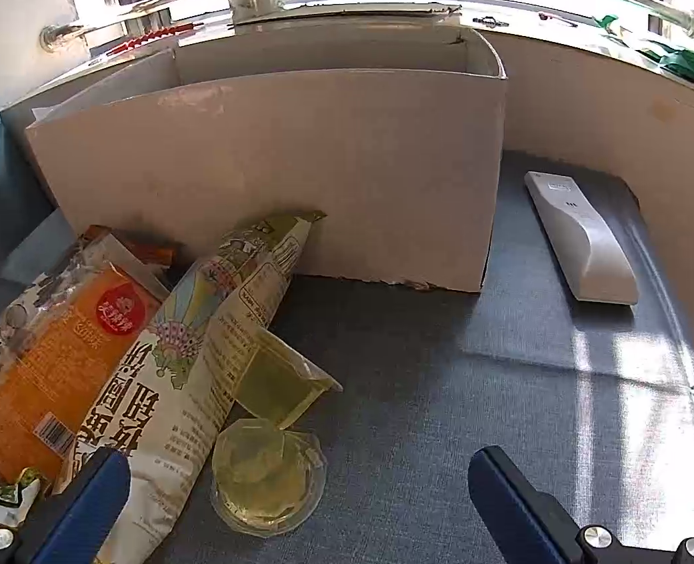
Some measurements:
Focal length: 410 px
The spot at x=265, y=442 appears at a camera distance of 6 in.
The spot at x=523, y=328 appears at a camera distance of 8 in.
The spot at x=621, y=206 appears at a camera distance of 12 in.
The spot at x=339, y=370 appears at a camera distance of 7 in.
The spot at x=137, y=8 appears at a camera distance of 28 in.
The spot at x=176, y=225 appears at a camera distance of 9 in.
